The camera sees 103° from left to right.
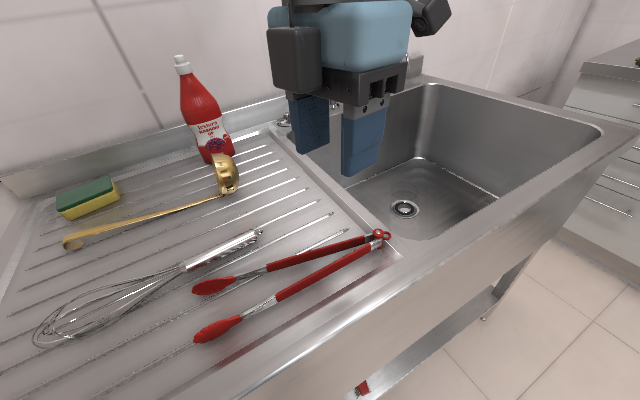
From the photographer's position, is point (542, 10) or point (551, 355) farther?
point (542, 10)

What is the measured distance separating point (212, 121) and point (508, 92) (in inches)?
59.08

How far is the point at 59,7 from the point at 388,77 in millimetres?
642

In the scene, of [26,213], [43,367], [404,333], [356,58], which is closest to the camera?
[356,58]

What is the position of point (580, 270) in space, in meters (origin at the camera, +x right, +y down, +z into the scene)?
(1.275, 0.345, 1.254)

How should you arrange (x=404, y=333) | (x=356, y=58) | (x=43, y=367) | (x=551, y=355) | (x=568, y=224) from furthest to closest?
(x=568, y=224) > (x=551, y=355) > (x=404, y=333) > (x=43, y=367) > (x=356, y=58)

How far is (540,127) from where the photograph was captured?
655 mm

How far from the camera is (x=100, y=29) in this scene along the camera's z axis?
0.50m

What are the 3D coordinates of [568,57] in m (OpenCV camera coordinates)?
(1.378, -0.790, 1.421)

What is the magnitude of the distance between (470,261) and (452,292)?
3.46 inches

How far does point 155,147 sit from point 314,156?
423 mm

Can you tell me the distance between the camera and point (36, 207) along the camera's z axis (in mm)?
541

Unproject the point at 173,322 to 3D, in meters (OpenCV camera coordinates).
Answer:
(-0.186, 0.156, 0.326)

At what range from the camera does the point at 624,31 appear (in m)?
1.22

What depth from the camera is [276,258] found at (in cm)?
38.5

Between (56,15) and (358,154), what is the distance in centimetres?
64.4

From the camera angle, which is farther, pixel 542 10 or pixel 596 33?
pixel 596 33

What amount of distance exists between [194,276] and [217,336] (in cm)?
11.1

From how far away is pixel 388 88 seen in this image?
18.8 centimetres

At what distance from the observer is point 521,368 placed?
98.3cm

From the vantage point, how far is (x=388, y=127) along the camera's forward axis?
884 millimetres

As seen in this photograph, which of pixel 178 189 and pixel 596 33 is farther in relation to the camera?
pixel 596 33

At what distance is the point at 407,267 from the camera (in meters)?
0.34
